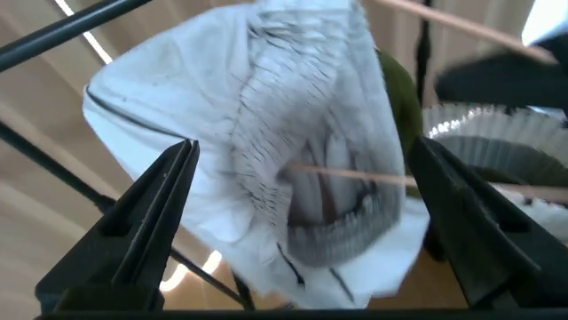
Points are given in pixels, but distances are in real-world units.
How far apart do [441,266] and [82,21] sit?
4.042ft

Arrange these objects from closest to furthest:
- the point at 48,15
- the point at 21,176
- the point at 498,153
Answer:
the point at 48,15 → the point at 21,176 → the point at 498,153

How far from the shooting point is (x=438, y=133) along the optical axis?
3.324 ft

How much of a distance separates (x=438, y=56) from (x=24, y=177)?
1.345m

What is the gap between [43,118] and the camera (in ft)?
2.202

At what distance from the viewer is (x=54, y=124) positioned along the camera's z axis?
68.9 cm

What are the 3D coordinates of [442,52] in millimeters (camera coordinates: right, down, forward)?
(572, -385, 1021)

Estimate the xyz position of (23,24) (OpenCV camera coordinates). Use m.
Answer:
(-0.499, -0.262, 0.556)

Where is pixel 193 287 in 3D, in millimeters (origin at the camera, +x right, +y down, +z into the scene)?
(-400, 576, 1303)

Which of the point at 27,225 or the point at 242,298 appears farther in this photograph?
the point at 242,298

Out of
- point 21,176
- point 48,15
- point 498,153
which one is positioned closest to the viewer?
point 48,15

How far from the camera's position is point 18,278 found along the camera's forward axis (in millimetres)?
961

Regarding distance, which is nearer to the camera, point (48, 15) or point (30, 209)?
point (48, 15)

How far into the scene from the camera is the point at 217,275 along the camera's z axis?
1275 mm

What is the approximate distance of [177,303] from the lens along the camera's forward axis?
127.1cm

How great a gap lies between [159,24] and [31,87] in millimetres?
309

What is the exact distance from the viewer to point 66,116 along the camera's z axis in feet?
2.280

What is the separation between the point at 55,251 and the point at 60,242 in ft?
0.153

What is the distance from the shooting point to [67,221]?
918 mm

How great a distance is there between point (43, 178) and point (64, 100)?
261 mm

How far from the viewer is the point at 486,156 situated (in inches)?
39.84

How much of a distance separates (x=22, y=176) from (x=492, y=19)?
1524 millimetres

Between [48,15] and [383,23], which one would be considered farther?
[383,23]
